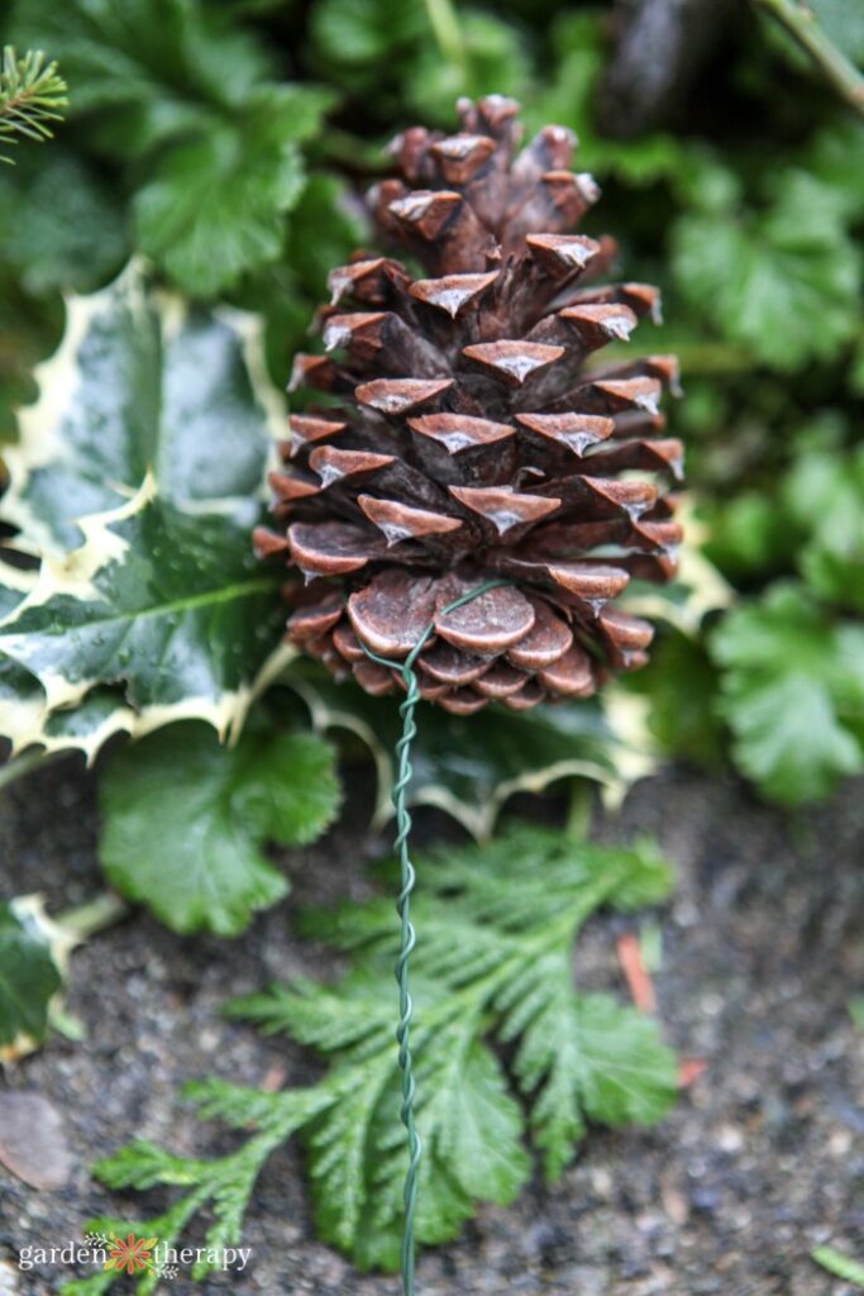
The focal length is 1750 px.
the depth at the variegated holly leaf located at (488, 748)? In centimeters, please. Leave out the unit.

31.1

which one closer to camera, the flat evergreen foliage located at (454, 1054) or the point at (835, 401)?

flat evergreen foliage located at (454, 1054)

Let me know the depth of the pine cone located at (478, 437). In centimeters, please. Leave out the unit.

26.3

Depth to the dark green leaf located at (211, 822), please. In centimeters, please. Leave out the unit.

29.5

